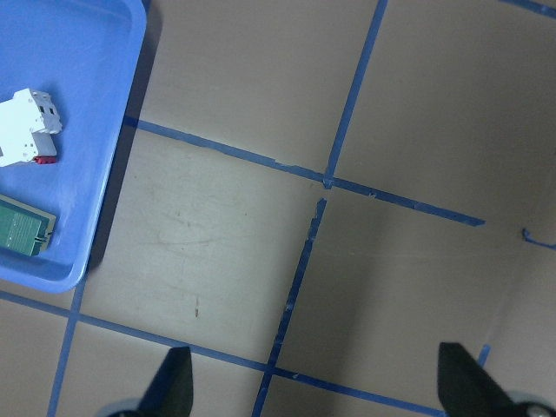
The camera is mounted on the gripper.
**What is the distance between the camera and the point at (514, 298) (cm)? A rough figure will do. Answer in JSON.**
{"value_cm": 47}

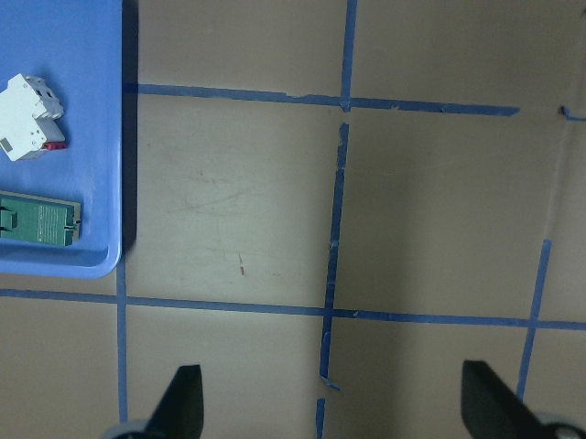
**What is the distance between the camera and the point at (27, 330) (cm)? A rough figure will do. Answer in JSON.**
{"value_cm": 50}

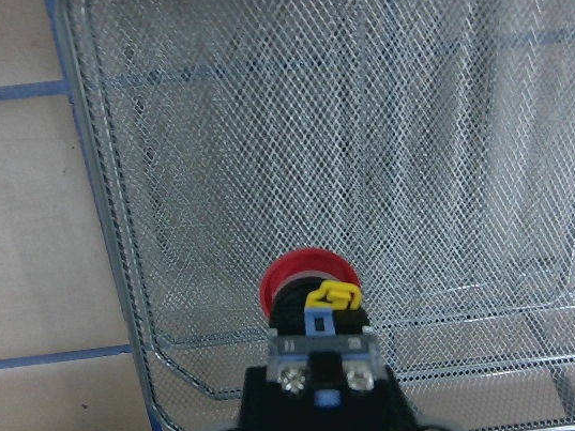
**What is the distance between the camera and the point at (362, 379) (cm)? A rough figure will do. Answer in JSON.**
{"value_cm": 14}

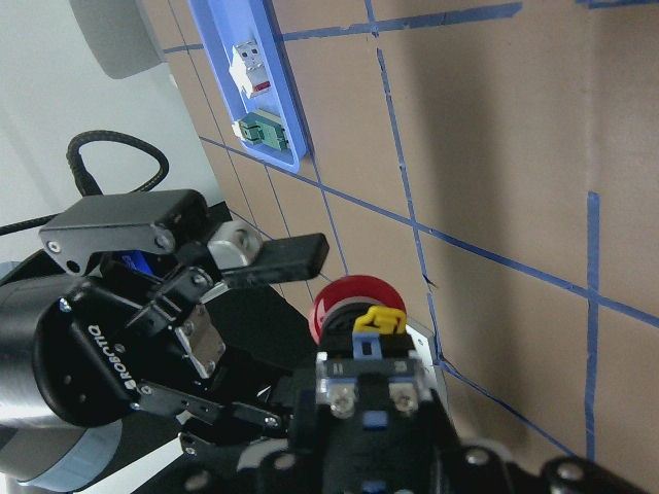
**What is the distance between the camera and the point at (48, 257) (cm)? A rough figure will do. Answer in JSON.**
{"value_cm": 25}

